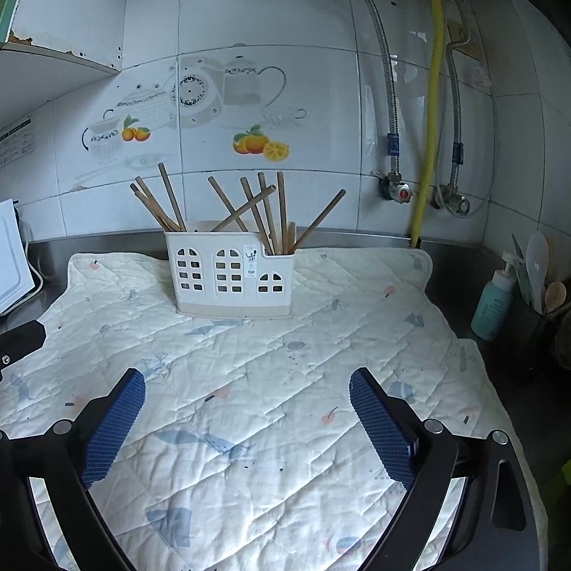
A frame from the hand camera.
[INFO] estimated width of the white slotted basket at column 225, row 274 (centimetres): 18.7
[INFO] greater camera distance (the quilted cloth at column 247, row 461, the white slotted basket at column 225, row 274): white slotted basket
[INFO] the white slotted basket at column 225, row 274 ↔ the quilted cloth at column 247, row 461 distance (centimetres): 26.2
